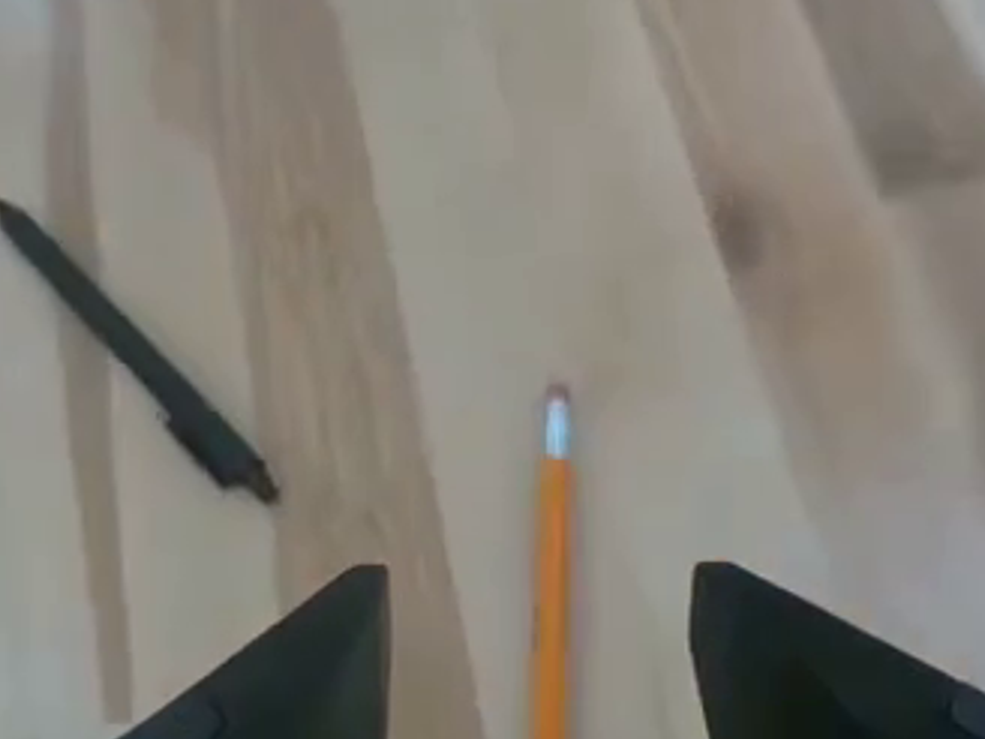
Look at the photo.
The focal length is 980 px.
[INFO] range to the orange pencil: 0.231 m
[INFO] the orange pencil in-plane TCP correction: 0.014 m to the right, 0.084 m down
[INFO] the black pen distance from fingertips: 0.205 m
